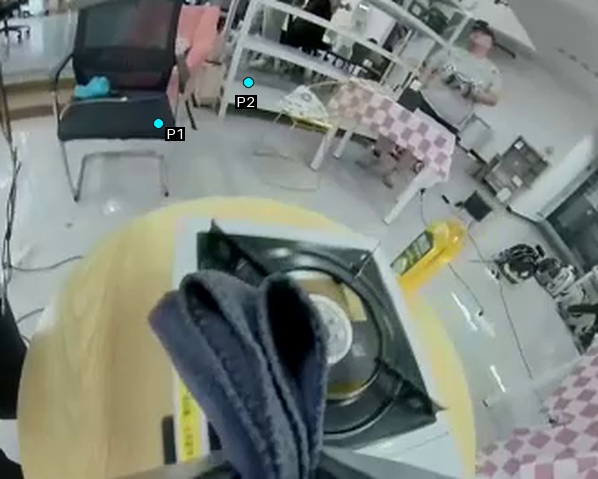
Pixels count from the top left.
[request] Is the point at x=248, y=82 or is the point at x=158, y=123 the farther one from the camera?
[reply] point at x=248, y=82
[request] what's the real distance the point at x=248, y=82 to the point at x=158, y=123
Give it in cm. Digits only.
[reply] 195.8
